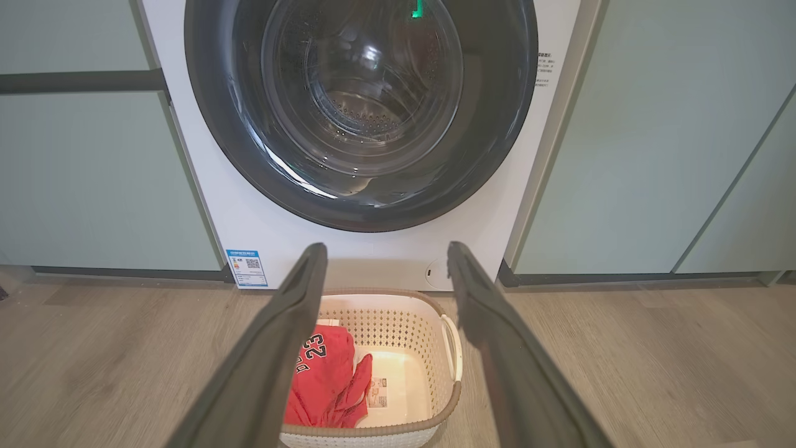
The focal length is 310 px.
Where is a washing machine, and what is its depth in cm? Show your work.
Location: (360, 106)
Endpoints: (183, 145), (538, 145)
Apparent size = 538 − 183 = 355 px
Actual size ≈ 59.9 cm
Distance = focal length × actual size / apparent size = 310 × 59.9 / 355 = 52.3 cm
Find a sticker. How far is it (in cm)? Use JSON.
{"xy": [244, 259], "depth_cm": 65.8}
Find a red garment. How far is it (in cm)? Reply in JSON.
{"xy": [327, 403], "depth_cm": 41.5}
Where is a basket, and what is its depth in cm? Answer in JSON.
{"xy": [399, 325], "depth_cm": 58.2}
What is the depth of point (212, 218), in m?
0.594
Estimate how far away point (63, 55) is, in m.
0.418
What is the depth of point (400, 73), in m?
0.463
